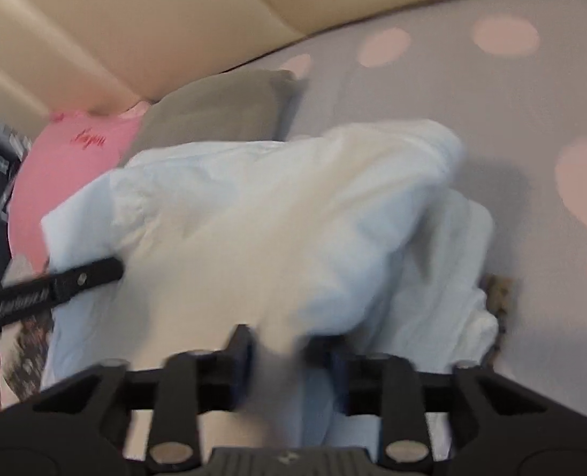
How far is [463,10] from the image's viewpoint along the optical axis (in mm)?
396

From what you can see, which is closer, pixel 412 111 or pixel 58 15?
pixel 412 111

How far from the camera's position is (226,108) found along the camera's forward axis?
1.605 ft

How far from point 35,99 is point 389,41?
1.159m

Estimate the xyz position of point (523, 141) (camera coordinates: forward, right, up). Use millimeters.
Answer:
(276, 183, 77)

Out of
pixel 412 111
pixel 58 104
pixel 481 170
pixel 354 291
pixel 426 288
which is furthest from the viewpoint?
pixel 58 104

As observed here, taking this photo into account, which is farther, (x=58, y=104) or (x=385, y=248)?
(x=58, y=104)

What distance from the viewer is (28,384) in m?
0.404

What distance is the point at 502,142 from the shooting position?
28.8 centimetres

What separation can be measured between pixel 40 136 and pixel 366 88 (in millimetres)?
1028

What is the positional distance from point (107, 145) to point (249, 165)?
56.1 centimetres

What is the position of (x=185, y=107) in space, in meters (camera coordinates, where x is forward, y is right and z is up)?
(0.521, -0.149, 0.180)

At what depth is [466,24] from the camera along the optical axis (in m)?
0.380

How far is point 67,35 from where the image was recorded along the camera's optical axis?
0.730 metres

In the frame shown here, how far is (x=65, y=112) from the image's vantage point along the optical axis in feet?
3.544

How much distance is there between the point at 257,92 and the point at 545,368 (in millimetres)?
433

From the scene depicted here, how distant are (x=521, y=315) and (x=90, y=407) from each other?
243mm

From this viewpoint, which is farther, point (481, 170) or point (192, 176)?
point (481, 170)

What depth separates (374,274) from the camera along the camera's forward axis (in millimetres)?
134

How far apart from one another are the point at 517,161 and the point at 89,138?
0.731 meters

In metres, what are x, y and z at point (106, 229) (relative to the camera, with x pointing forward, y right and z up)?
(0.225, -0.113, 0.005)

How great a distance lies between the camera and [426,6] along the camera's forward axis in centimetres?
44.4

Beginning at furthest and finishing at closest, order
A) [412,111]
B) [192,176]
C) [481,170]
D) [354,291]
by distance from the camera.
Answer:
1. [412,111]
2. [481,170]
3. [192,176]
4. [354,291]
